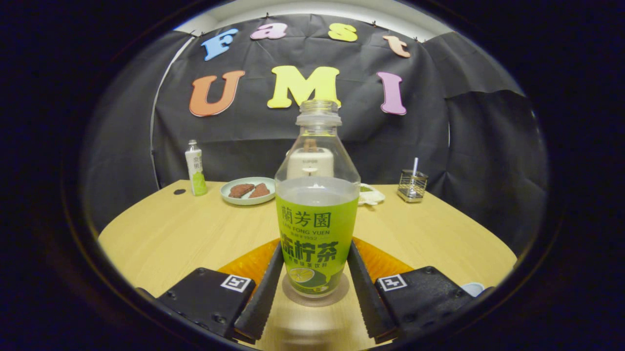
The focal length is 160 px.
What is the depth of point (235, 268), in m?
0.08
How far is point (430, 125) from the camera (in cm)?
65.3
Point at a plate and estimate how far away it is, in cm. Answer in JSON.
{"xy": [244, 201], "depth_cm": 38.1}
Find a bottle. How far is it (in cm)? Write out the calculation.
Location: (318, 178)
Endpoints: (276, 198), (357, 198)
Size in pixels = 357 − 276 = 81 px
True size ≈ 5.1 cm
Depth = focal length × true size ÷ size in pixels = 160 × 5.1 ÷ 81 = 10.1 cm
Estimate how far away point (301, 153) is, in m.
0.10
